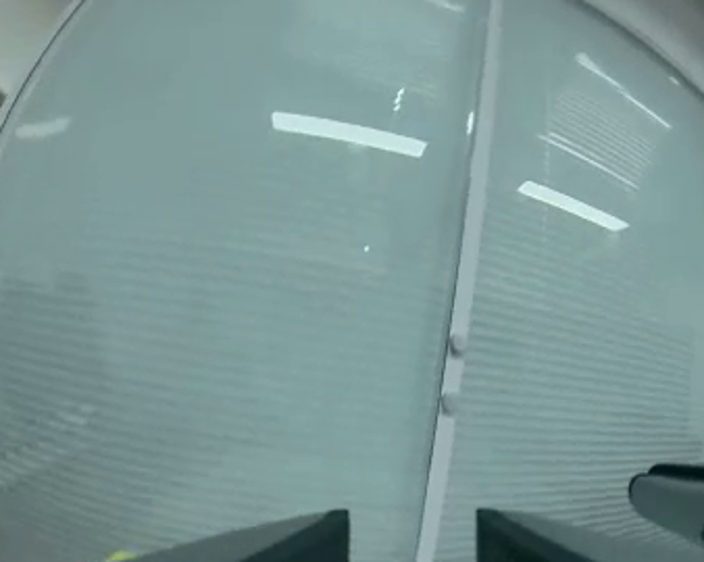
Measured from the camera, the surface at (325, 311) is 45.0 centimetres away.
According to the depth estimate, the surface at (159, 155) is 48.4 centimetres from the camera.
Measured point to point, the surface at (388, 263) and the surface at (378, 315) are 7.9 centimetres apart.
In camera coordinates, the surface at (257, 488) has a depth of 39.2 centimetres.
